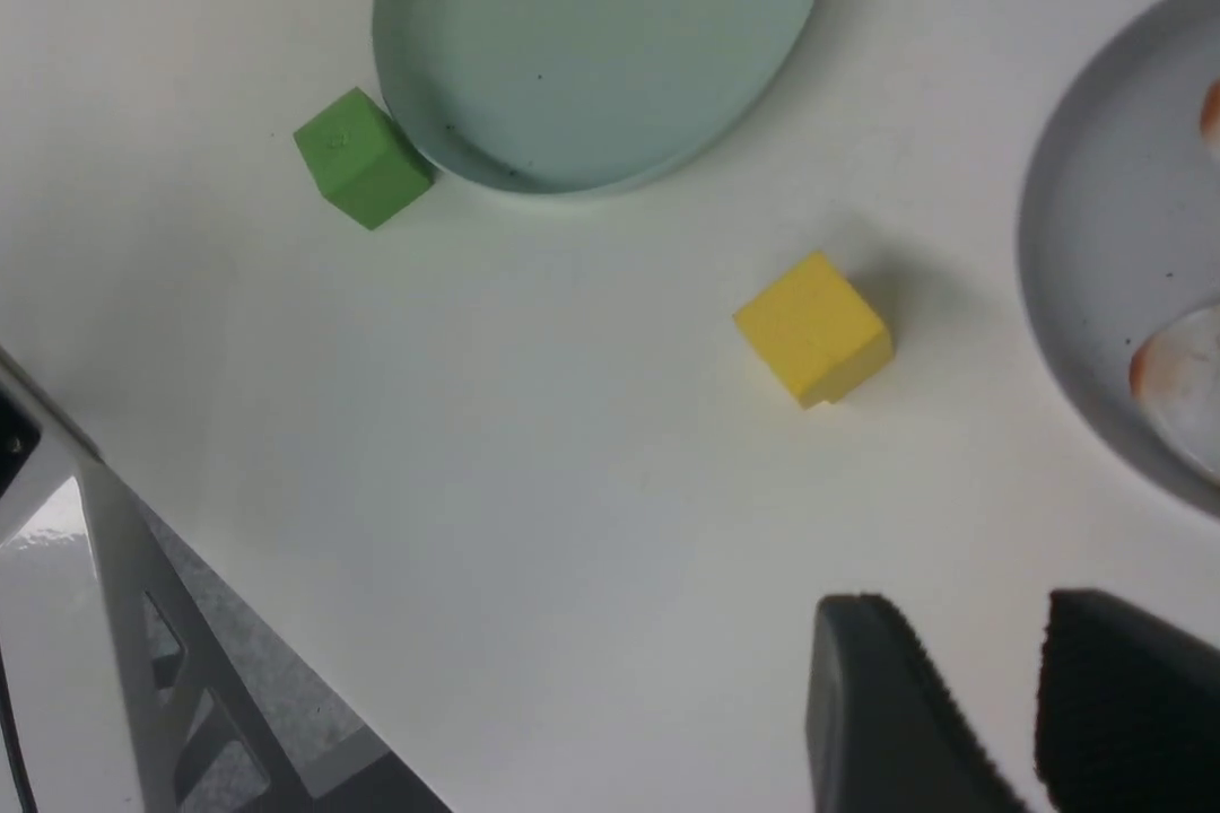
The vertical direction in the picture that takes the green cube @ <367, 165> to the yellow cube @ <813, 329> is down.
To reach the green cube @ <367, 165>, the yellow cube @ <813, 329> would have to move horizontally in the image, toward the left.
